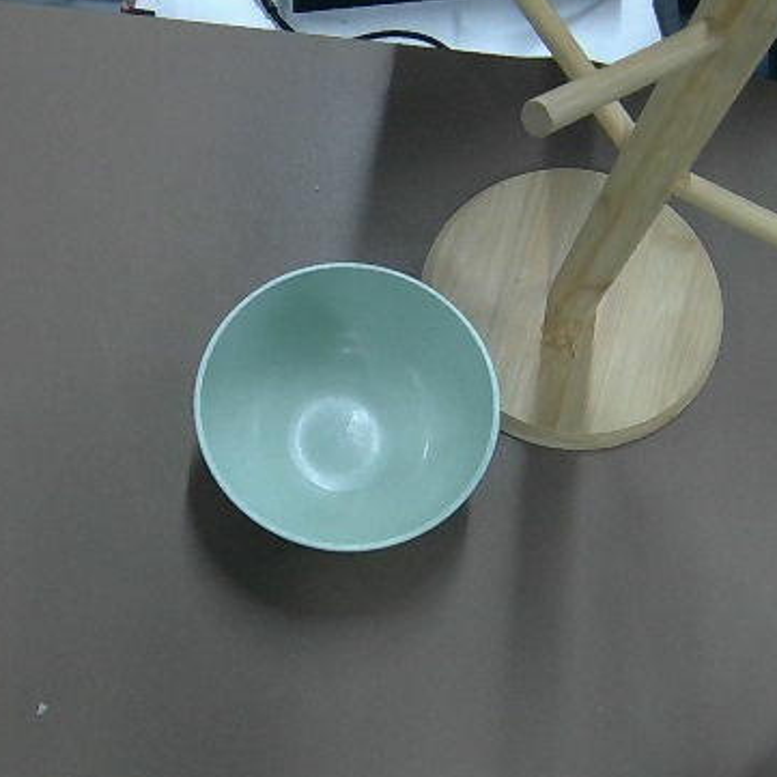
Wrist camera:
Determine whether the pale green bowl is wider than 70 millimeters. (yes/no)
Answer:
Yes
